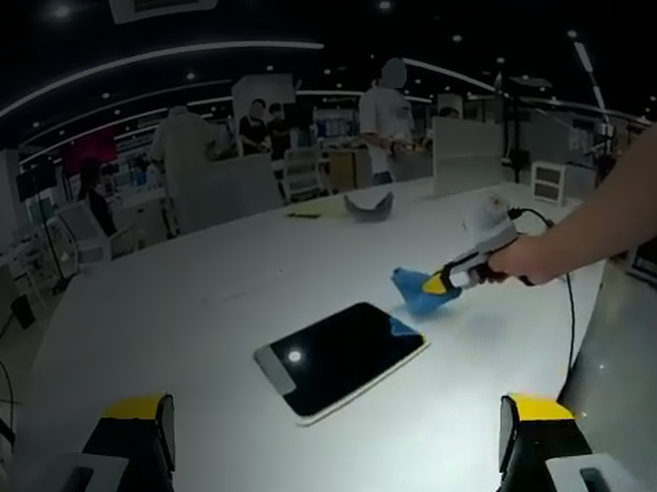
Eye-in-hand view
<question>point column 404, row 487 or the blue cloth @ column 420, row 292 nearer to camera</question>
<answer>Point column 404, row 487.</answer>
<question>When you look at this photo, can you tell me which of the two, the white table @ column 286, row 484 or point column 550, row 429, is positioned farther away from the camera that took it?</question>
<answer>The white table @ column 286, row 484.</answer>
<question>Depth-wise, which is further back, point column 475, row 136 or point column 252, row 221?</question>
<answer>Point column 475, row 136.</answer>
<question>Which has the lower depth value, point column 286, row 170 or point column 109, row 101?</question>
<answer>Point column 286, row 170.</answer>
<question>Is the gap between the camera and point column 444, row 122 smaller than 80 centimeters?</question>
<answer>No.</answer>
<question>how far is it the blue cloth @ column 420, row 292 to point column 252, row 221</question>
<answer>Around 81.3 centimeters.</answer>
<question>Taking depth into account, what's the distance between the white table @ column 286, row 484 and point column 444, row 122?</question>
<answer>Around 135.2 centimeters.</answer>
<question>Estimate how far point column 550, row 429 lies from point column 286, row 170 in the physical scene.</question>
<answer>Around 332.5 centimeters.</answer>
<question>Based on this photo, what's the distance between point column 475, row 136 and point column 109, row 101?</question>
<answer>Around 616.1 centimeters.</answer>
